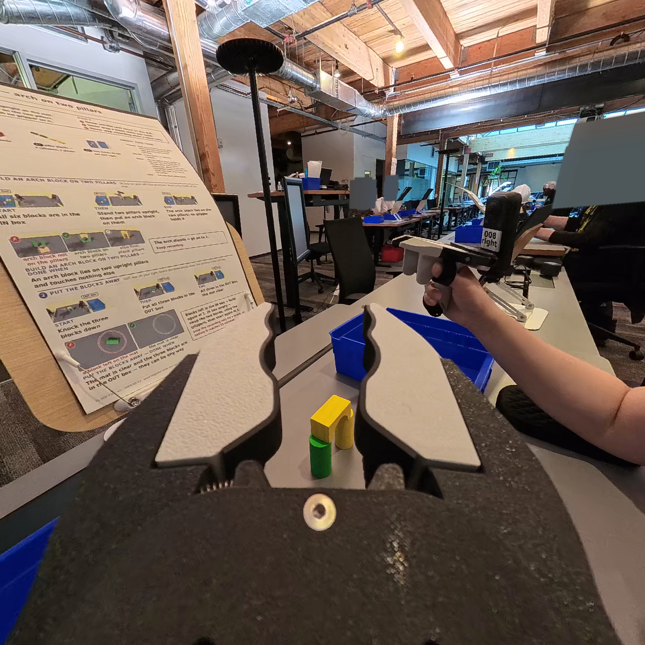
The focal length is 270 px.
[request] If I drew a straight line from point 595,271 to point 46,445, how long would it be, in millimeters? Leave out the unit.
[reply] 3186
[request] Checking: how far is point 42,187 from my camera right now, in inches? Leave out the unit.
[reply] 12.5
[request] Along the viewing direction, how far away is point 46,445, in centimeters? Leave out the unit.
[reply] 137.9
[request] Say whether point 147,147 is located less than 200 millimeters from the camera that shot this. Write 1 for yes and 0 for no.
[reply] 0
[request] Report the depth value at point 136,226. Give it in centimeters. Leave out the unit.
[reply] 38.0
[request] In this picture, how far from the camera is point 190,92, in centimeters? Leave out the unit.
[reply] 244.8
